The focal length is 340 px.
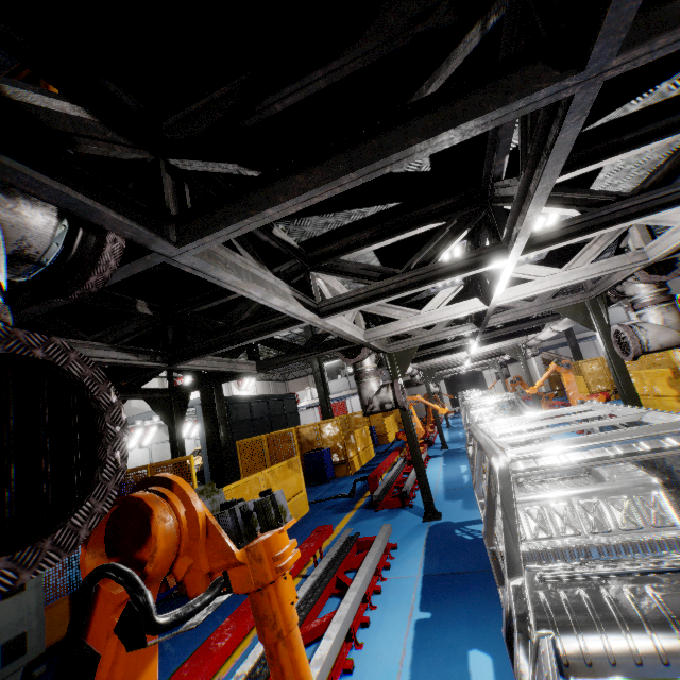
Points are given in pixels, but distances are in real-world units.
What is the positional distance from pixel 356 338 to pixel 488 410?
1343 cm

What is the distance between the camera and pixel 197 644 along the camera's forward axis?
4281mm

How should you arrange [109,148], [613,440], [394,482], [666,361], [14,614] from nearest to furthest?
[109,148], [613,440], [14,614], [394,482], [666,361]

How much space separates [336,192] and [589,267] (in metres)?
4.60

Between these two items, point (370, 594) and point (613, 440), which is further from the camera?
point (370, 594)

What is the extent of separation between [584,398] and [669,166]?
9.47m

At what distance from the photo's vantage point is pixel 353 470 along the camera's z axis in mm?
13547

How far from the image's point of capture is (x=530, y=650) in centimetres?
152

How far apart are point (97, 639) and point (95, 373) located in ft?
2.95

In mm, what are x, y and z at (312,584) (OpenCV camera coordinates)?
(-362, 3275, 4547)

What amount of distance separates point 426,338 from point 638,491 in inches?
168

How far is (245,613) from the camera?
3.53 m

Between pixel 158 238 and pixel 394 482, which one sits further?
pixel 394 482

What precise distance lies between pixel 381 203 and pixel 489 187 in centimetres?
96

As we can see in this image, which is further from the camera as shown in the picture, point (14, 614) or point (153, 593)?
point (14, 614)

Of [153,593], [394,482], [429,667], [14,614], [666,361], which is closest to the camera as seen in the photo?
[153,593]

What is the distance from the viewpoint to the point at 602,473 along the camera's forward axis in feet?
12.7

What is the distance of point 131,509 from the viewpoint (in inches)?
48.9

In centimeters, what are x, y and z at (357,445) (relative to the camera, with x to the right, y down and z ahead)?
(77, 463, 1491)

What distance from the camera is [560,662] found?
147cm

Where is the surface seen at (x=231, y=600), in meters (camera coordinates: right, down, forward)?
(-1.67, 4.01, 5.22)

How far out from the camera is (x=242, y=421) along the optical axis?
18.5 m

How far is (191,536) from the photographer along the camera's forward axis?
1250 mm
